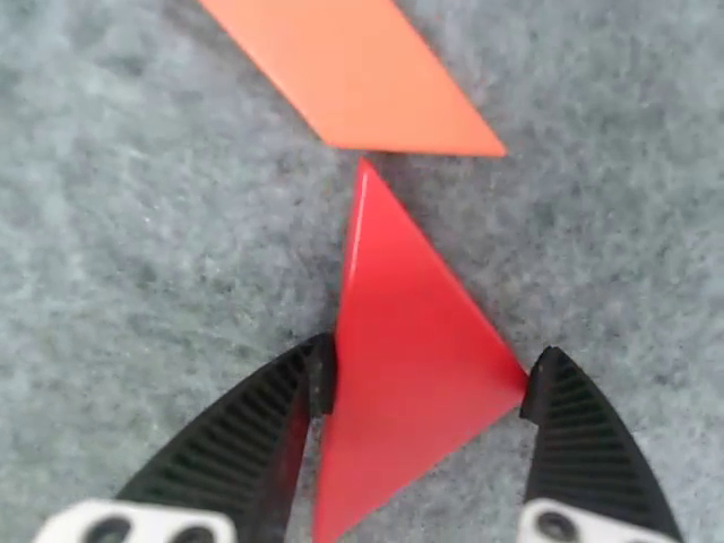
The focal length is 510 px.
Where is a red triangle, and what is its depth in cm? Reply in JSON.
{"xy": [407, 341], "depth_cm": 11.2}
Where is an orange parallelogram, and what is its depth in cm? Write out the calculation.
Location: (356, 74)
Endpoints: (305, 119), (410, 24)
Size in pixels = √((410 - 305)² + (119 - 24)²) = 142 px
Real size ≈ 2.5 cm
Distance from the camera = focal length · real size / size in pixels = 510 · 2.5 / 142 = 9.0 cm
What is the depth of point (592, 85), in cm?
10.9
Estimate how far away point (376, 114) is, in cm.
9.7
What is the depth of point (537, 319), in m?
0.126
